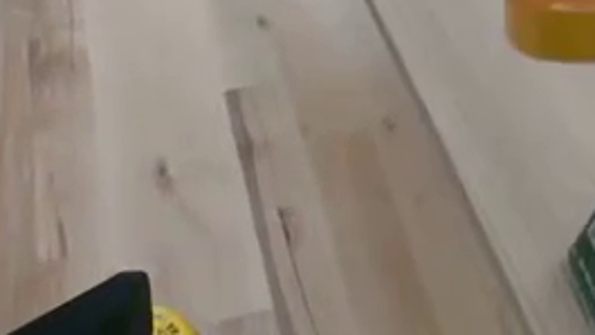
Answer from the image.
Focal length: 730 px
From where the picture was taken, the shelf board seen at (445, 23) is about 34.1 cm away.
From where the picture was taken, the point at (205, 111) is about 50.5 cm away.
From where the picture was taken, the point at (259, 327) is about 41.9 cm away.
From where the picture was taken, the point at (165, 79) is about 52.2 cm away.
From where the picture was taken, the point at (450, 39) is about 33.6 cm away.
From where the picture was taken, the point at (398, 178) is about 46.7 cm away.
